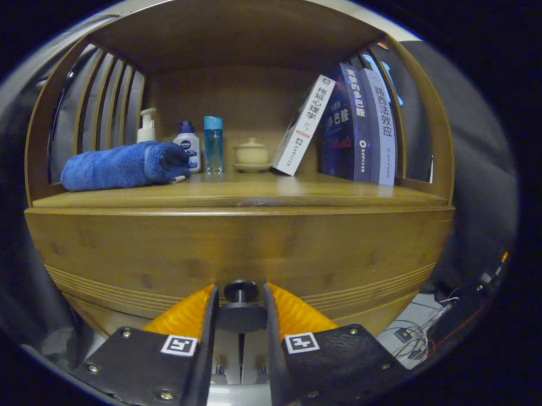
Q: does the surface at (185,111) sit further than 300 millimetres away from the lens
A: Yes.
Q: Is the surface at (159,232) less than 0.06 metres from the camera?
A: No.
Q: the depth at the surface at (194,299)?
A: The depth is 10.7 centimetres.
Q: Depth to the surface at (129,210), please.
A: Estimated at 12.1 centimetres.
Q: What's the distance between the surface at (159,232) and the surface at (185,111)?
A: 43.9 centimetres or so.
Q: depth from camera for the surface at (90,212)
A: 11.0 centimetres from the camera.
